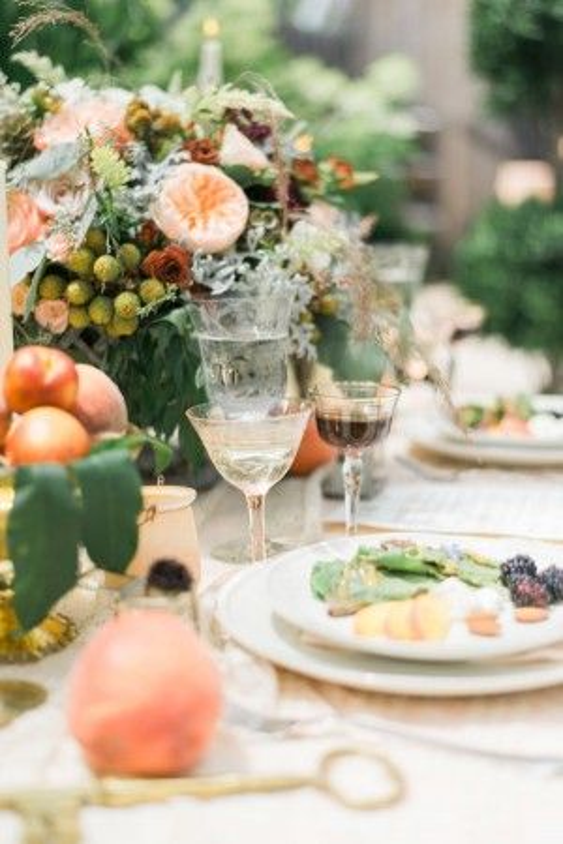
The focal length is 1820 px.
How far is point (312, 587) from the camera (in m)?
1.218
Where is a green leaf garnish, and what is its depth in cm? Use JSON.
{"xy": [42, 541], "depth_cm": 105.3}
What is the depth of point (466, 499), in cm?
163.1
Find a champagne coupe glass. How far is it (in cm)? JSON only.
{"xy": [252, 452], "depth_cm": 130.3}
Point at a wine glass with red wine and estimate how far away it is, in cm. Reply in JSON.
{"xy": [353, 428], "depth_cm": 138.7}
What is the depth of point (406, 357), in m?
1.568
